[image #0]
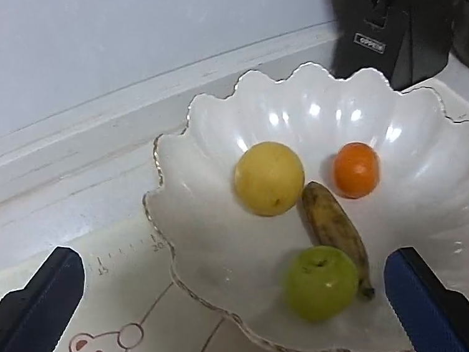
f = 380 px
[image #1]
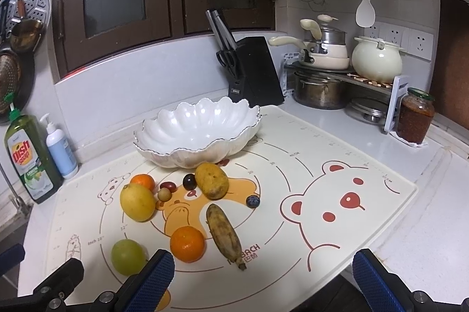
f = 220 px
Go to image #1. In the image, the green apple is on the left.
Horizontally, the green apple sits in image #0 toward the right.
